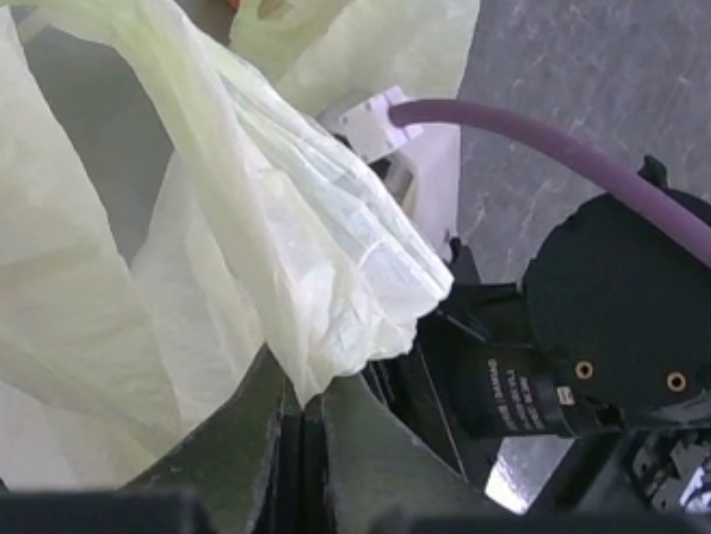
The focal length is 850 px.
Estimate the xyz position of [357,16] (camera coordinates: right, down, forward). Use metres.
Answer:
(0.001, -0.086, 0.288)

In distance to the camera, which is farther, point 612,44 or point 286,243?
point 612,44

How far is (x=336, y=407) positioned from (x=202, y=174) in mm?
42

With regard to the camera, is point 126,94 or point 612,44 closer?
point 126,94

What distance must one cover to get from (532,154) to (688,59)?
217mm

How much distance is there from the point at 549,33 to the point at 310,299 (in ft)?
1.686

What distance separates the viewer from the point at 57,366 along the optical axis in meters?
0.167

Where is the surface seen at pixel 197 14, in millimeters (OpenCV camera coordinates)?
(-77, -123, 403)

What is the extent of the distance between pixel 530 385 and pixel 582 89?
1.226ft

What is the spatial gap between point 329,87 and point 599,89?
0.381 metres

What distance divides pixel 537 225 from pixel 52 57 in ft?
1.120

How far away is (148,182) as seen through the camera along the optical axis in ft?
1.254

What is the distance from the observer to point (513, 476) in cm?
56.5

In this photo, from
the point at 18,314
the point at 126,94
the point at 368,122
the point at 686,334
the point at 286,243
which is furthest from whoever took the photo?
the point at 126,94

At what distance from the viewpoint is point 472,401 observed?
30.6 cm

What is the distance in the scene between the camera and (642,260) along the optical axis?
0.215 meters

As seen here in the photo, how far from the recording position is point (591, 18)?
2.018 feet

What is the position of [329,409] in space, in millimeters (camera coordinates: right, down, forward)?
(-3, 17, 105)

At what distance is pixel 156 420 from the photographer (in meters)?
0.167

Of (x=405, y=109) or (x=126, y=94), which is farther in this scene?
(x=126, y=94)

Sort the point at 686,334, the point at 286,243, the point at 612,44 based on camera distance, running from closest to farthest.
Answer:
the point at 286,243 < the point at 686,334 < the point at 612,44

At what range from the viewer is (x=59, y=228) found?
0.567ft

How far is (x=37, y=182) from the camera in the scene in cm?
17.3
